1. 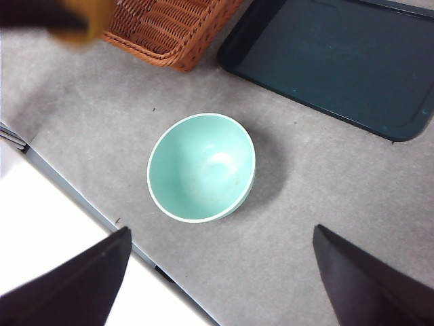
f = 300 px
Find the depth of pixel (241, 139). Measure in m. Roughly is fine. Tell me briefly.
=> The range from the camera to pixel (241, 139) is 0.34 m.
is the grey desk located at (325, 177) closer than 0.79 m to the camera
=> yes
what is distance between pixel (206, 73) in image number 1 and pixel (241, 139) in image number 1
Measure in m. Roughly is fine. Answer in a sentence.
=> Between pixel (206, 73) in image number 1 and pixel (241, 139) in image number 1, the distance is 0.14 m.
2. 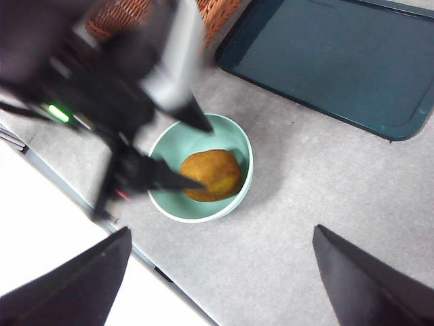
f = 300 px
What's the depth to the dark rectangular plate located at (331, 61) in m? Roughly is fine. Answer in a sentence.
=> The camera is separated from the dark rectangular plate located at (331, 61) by 0.37 m.
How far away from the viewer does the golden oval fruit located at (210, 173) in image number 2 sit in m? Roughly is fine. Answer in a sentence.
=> The golden oval fruit located at (210, 173) in image number 2 appears at a camera distance of 0.32 m.
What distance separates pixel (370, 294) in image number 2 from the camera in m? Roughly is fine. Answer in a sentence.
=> The distance from the camera to pixel (370, 294) in image number 2 is 0.08 m.
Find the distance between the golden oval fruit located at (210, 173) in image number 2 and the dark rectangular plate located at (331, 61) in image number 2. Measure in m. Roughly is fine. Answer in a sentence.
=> From the golden oval fruit located at (210, 173) in image number 2 to the dark rectangular plate located at (331, 61) in image number 2 it is 0.20 m.
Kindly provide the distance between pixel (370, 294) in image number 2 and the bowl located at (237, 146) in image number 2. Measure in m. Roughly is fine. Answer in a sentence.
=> From pixel (370, 294) in image number 2 to the bowl located at (237, 146) in image number 2 it is 0.28 m.
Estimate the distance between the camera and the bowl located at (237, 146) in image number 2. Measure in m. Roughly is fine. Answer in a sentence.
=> The distance from the camera to the bowl located at (237, 146) in image number 2 is 0.36 m.
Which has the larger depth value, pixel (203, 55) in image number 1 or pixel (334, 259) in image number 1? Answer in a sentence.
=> Seen from the camera, of pixel (203, 55) in image number 1 and pixel (334, 259) in image number 1 the further one is pixel (203, 55) in image number 1.
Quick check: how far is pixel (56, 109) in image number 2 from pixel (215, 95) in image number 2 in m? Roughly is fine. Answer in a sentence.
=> The vector from pixel (56, 109) in image number 2 to pixel (215, 95) in image number 2 has a length of 0.26 m.
